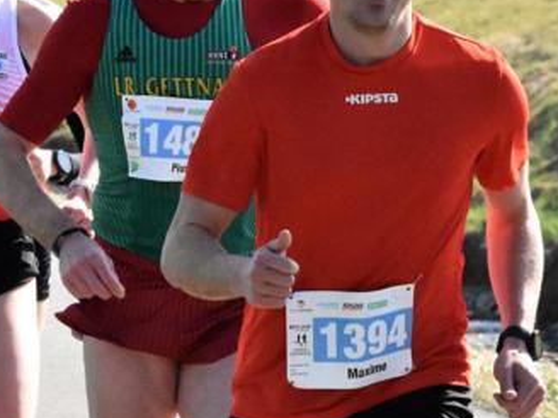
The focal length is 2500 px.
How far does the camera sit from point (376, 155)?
451 centimetres

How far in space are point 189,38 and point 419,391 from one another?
1149 millimetres

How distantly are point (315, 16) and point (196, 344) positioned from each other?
2.55ft

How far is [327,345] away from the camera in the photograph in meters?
4.51

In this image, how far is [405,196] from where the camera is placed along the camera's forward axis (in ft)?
14.9

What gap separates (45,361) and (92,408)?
5.11 meters

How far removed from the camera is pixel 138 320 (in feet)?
17.5

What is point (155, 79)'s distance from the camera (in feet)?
17.5

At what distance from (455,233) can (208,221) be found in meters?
0.45

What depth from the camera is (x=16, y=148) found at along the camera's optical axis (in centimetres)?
524

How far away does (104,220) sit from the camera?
5.52 meters

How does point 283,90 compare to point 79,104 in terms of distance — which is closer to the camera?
point 283,90

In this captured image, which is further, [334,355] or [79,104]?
[79,104]

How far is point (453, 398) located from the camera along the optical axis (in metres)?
4.64

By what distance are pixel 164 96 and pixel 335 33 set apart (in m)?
0.85

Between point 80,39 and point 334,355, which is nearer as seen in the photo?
point 334,355

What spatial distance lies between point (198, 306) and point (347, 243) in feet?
2.88

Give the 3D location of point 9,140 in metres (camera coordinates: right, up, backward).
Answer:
(-0.57, 0.15, -5.26)

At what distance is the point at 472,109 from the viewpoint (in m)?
4.59

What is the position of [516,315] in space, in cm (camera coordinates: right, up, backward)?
(44, -20, -476)

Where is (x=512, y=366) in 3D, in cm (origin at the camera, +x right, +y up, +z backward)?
(43, -29, -464)
